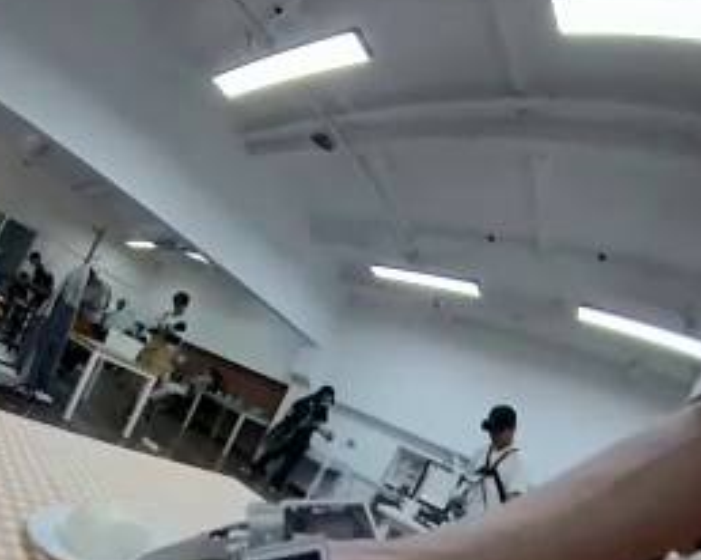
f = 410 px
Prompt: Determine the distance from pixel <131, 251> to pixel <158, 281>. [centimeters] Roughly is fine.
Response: 80cm

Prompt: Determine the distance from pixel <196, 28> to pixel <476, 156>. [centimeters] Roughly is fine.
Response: 250cm

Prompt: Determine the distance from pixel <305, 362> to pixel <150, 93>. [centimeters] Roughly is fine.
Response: 356cm

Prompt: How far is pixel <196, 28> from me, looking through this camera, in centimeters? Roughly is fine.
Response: 324cm

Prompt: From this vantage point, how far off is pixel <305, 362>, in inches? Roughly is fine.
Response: 207in

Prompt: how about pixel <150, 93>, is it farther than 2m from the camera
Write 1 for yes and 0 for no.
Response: 1

